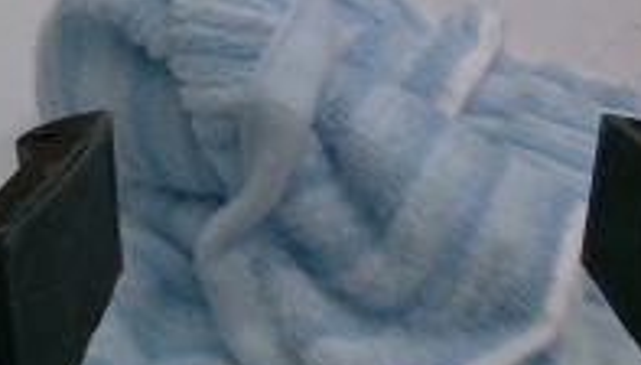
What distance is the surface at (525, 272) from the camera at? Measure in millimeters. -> 158
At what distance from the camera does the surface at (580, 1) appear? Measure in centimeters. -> 31.4
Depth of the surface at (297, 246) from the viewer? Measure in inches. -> 6.5
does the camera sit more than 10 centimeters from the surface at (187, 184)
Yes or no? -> Yes
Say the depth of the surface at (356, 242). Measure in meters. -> 0.164
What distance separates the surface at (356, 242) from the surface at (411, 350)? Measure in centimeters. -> 2.6
